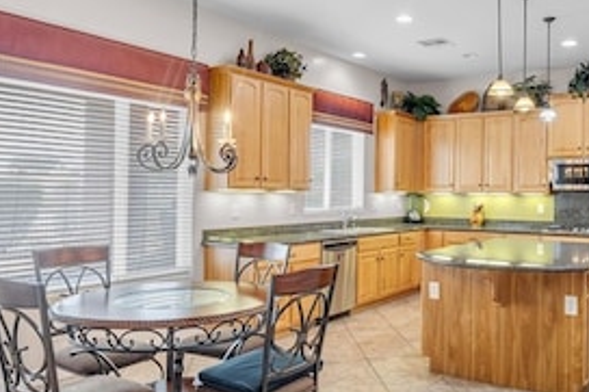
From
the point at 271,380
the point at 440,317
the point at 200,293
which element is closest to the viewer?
the point at 271,380

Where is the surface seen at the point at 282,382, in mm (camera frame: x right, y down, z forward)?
(-24, 882, 2657)

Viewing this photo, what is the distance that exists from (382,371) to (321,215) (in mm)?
2821

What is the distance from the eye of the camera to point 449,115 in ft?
24.5

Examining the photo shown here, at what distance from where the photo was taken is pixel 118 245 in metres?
4.80

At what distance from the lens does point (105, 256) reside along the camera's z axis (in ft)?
13.1

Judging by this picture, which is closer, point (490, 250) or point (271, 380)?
point (271, 380)

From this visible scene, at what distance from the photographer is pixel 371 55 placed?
6.61 m

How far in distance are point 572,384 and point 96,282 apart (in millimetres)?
3525

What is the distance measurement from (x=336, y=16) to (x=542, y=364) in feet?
11.7

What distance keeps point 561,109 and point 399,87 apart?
2.47 metres

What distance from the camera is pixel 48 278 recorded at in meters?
4.04

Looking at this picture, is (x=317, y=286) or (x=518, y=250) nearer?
(x=317, y=286)

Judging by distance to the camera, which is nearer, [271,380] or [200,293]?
[271,380]

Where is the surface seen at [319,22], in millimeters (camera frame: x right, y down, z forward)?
(307, -1694, 5455)

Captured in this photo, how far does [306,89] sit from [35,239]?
2.84 m

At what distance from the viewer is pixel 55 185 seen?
4.50 m

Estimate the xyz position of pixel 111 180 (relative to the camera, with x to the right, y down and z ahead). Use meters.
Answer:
(-1.37, -0.12, 4.81)

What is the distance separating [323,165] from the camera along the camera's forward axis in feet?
22.8

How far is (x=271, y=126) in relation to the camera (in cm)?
548

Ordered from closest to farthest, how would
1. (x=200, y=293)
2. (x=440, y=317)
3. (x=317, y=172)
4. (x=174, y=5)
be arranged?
(x=200, y=293) → (x=440, y=317) → (x=174, y=5) → (x=317, y=172)

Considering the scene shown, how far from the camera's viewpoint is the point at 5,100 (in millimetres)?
4245

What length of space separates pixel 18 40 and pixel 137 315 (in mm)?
2431
